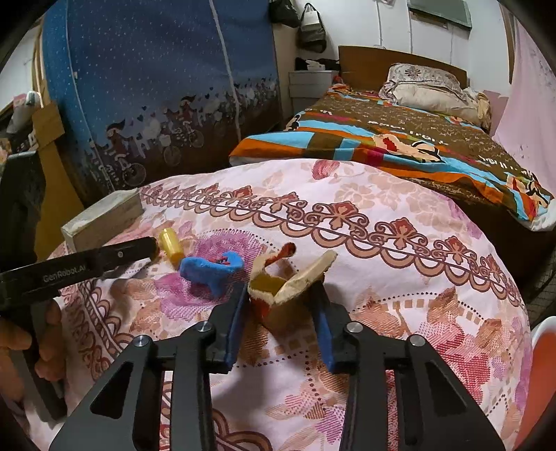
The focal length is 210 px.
the depth at the point at (214, 270)?

Around 12.4 cm

Estimate the camera's range to the point at (318, 54).

Around 164.3 cm

Give the depth of the point at (117, 108) relative to the camera.

Around 48.9 cm

